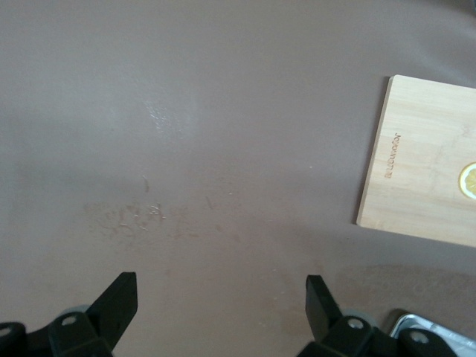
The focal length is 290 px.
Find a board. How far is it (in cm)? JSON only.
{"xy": [424, 179], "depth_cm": 45.2}
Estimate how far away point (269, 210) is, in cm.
47.8
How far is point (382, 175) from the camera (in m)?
0.46
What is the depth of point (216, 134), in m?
0.47
